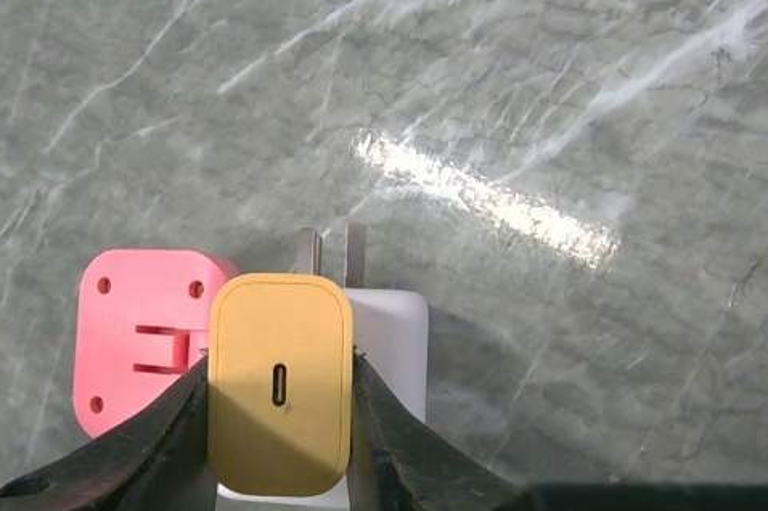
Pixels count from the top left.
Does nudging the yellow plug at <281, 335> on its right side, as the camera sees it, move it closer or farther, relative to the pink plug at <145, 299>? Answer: closer
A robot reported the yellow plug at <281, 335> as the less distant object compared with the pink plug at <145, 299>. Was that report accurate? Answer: yes
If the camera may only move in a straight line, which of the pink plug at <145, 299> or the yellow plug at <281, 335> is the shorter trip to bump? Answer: the yellow plug
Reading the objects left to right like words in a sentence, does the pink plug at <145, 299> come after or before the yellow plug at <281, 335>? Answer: before
